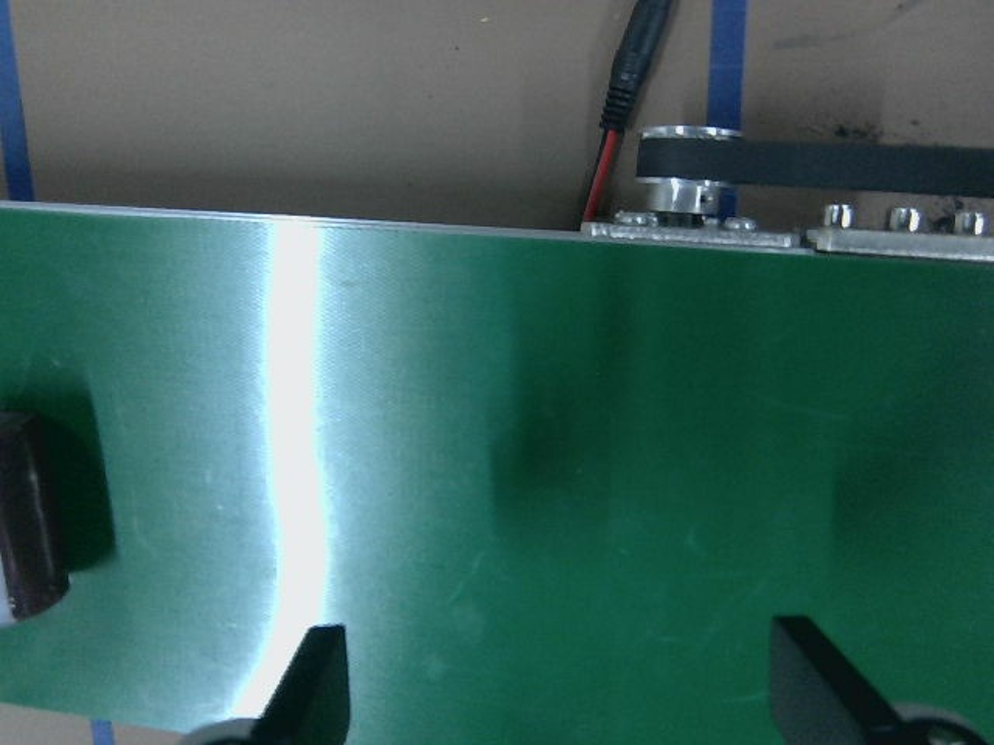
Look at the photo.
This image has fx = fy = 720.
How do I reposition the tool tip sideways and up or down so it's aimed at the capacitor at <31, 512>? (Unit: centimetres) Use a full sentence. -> Depth aside, aligning with the capacitor at <31, 512> needs a move of 13.5 cm to the left and 1.9 cm up.
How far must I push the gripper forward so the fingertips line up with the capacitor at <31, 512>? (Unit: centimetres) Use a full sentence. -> To be level with the capacitor at <31, 512>, the gripper must still advance 3.0 cm.
